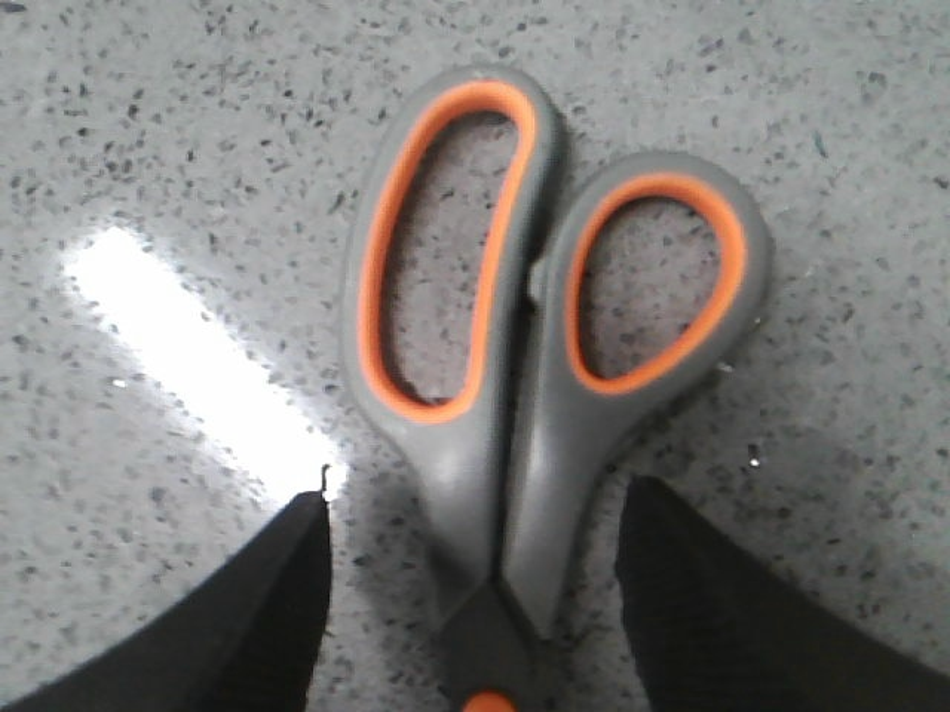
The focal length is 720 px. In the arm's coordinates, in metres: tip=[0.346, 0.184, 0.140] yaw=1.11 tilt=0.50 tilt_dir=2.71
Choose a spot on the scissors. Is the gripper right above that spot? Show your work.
Scissors: at (506, 481)
Where the gripper would land: (485, 526)
Gap right in the image: about 0.004 m
Gap up in the image: about 0.008 m
Image right, in the arm's axes = (cos(yaw), sin(yaw)) = (cos(1.11), sin(1.11)) = (0.445, 0.896)
Image up, in the arm's axes = (-sin(yaw), cos(yaw)) = (-0.896, 0.445)
Move = gap right * image right + gap up * image up = 0.004 * (0.445, 0.896) + 0.008 * (-0.896, 0.445) = (-0.005, 0.007) m
New position = tip + move = (0.346, 0.184) + (-0.005, 0.007) = (0.341, 0.191) m
Distance to move = sqrt((-0.005)^2 + 0.007^2) = 0.009 m
Lined up (within 0.02 m)? 0.009 < 0.02, so yes
